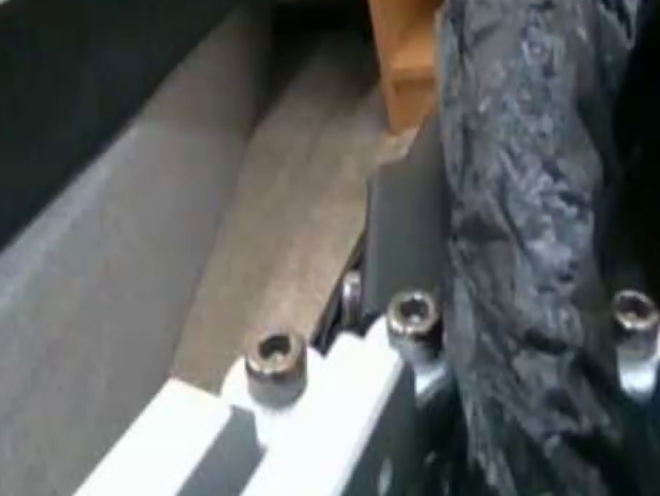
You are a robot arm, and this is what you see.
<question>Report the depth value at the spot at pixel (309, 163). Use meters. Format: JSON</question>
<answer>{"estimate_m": 0.897}</answer>
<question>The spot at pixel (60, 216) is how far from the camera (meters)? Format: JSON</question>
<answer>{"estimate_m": 0.528}</answer>
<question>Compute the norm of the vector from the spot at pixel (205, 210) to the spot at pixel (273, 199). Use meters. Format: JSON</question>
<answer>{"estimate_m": 0.099}</answer>
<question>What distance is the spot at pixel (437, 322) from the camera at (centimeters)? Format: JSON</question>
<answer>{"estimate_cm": 10.3}</answer>
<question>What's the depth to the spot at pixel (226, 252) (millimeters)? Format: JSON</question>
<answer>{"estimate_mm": 798}</answer>
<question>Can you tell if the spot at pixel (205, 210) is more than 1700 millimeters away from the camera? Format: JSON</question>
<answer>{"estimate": false}</answer>
